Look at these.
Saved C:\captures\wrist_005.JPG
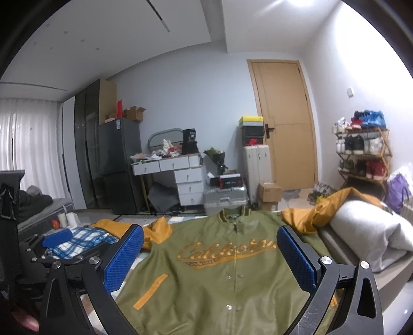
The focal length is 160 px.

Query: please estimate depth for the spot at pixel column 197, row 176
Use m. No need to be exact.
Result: 1.8 metres
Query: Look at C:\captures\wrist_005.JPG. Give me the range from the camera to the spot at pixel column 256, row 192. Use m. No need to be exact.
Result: 1.7 metres
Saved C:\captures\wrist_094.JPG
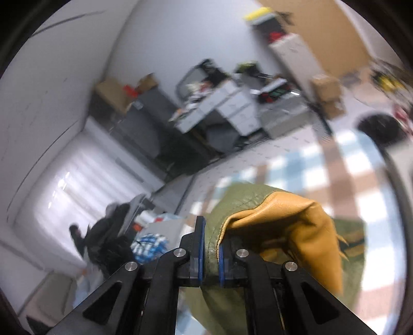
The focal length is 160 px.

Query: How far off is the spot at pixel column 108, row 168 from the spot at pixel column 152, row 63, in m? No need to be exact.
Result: 2.2 metres
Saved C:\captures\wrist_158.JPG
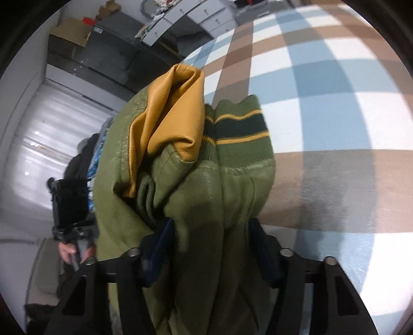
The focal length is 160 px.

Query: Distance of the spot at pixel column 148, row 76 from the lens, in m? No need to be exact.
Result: 1.6 metres
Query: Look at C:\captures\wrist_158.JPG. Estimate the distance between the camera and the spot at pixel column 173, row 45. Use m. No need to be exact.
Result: 1.3 metres
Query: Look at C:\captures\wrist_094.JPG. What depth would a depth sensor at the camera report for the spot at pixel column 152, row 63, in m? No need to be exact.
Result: 1.6 metres
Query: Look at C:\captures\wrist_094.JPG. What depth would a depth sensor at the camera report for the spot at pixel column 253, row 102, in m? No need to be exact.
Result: 1.4 metres
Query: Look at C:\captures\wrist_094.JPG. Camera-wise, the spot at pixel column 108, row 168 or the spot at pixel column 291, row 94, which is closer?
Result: the spot at pixel column 291, row 94
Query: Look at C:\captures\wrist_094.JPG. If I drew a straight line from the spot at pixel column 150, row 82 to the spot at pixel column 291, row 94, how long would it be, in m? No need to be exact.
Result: 1.8 metres
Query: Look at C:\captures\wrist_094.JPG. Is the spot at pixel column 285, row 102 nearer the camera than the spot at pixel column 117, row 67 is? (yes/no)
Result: yes
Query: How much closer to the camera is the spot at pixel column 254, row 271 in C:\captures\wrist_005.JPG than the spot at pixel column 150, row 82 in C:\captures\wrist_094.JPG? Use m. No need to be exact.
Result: 1.4 metres
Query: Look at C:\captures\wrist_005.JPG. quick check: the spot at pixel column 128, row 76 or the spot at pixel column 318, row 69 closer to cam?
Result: the spot at pixel column 318, row 69
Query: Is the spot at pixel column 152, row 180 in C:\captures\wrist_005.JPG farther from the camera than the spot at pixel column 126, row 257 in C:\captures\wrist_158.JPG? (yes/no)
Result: yes
